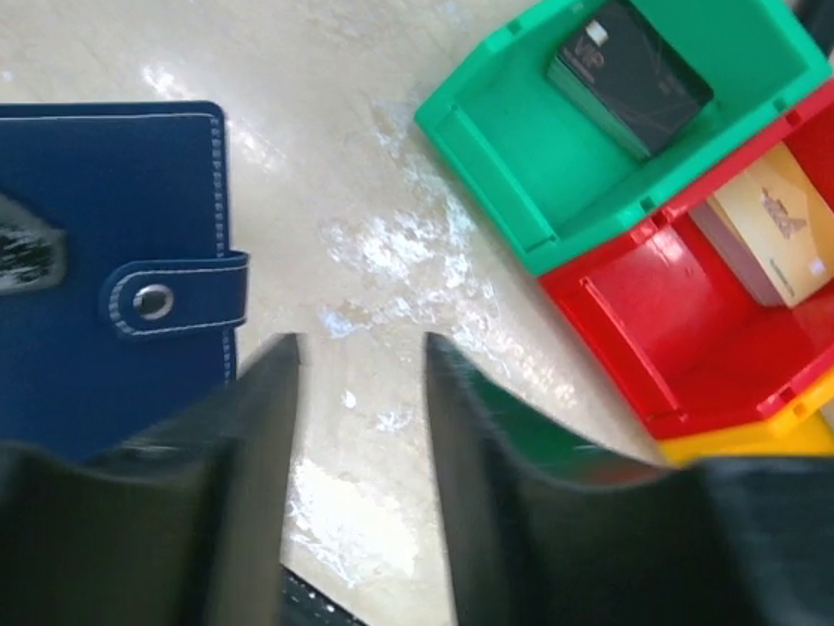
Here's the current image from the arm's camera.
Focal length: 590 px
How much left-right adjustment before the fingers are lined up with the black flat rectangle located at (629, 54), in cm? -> Just about 15.7 cm right.
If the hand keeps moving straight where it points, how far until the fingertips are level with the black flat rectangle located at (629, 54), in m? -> It's 0.241 m.
